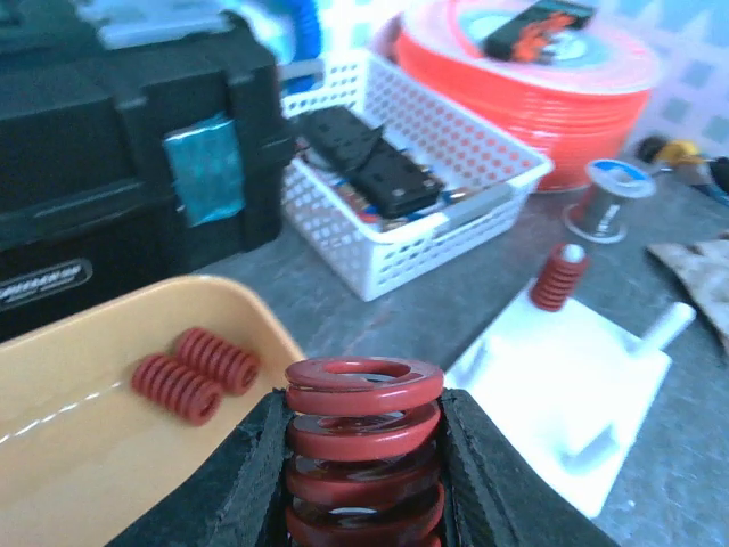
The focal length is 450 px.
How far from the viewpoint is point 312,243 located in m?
0.420

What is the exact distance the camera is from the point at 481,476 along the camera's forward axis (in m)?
0.063

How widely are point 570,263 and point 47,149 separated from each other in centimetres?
35.6

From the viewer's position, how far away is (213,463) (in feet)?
0.223

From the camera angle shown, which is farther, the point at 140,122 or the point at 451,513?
the point at 140,122

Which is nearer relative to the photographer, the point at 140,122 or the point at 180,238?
the point at 140,122

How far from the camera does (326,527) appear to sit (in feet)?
0.240

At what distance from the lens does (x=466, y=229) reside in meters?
0.400

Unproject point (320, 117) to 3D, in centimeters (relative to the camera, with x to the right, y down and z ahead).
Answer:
(-6.3, -19.9, 54.9)

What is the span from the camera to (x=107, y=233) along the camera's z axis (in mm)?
308

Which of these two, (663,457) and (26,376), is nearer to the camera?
(26,376)

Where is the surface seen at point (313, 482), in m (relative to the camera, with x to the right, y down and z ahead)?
(-0.010, 0.034, 0.073)

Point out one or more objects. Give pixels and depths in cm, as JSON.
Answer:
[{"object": "bare peg", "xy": [668, 324], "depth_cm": 31.5}, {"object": "large spring", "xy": [362, 399], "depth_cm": 7.6}]

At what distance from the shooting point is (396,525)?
7.3 centimetres

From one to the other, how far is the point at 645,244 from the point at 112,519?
0.530 m

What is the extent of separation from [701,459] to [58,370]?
1.441 ft

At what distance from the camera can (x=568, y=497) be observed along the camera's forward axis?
0.895 ft

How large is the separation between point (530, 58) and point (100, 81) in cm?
43.0
